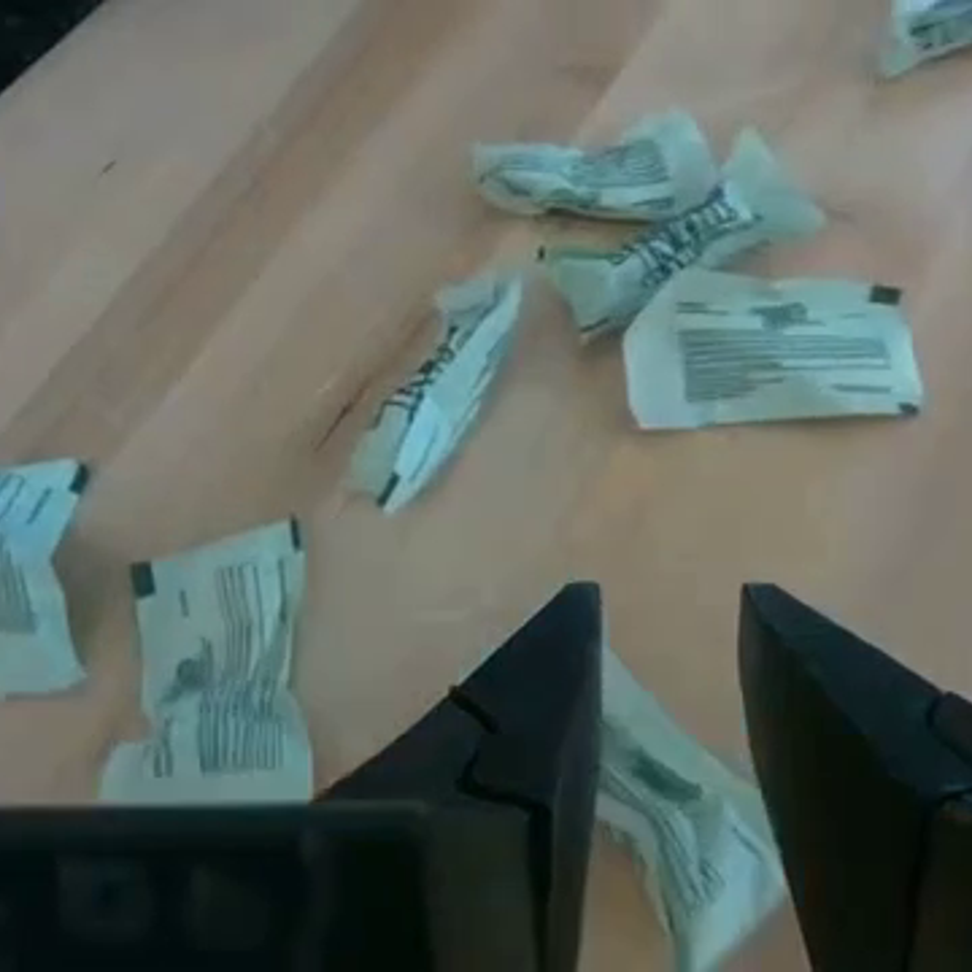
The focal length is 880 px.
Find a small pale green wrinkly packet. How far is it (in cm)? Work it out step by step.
Position in the image: (643, 179)
Opposite edges: (484, 196), (710, 156)
Size in pixels = √((710 - 484)² + (196 - 156)²) = 230 px
True size ≈ 5.2 cm
Distance = focal length × true size / size in pixels = 880 × 5.2 / 230 = 19.9 cm
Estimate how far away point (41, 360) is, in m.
0.188
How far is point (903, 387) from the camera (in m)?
0.177
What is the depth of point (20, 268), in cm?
19.9
